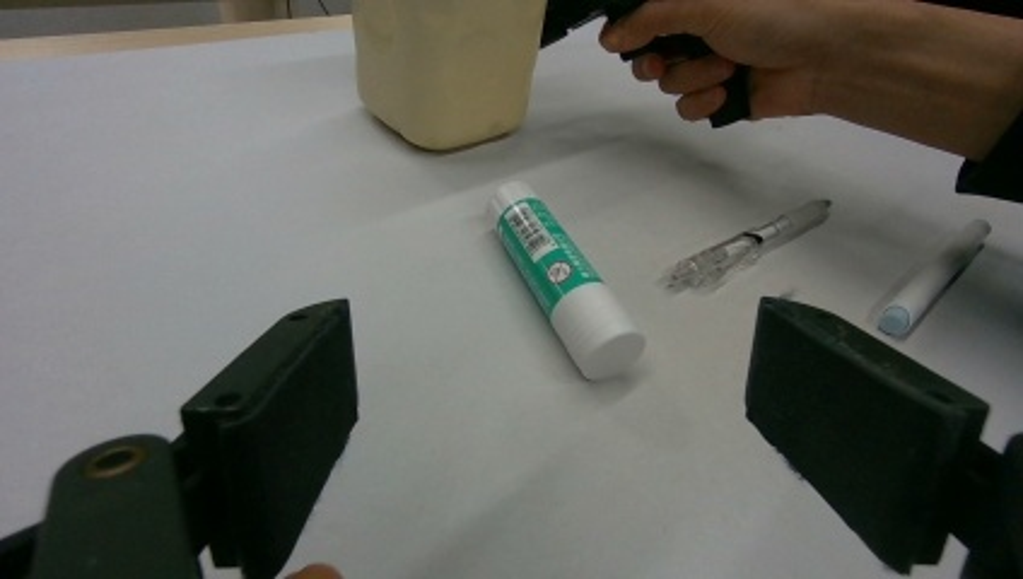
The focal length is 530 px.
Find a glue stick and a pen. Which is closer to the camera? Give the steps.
Glue stick: pixel (601, 338), depth: about 18.1 cm
Pen: pixel (698, 271), depth: about 24.5 cm
Comparison: 18.1 < 24.5
Closer to the camera: glue stick
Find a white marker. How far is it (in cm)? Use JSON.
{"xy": [915, 297], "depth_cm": 25.0}
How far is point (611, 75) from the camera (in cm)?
43.5
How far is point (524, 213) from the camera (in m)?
0.226
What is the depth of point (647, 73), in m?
0.300
